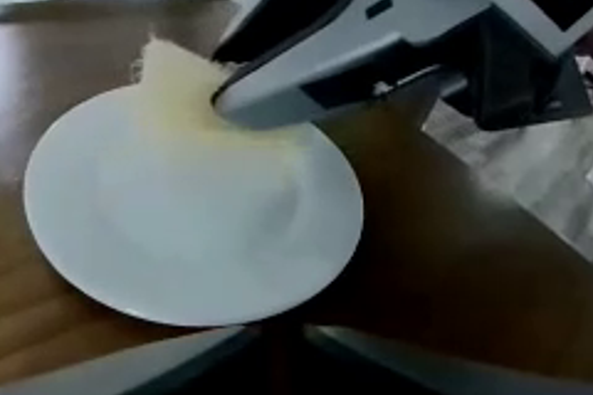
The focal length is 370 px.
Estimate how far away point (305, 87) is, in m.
0.145
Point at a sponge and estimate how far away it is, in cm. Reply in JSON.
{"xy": [161, 77], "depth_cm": 18.2}
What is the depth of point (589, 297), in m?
0.175
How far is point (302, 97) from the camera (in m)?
0.150
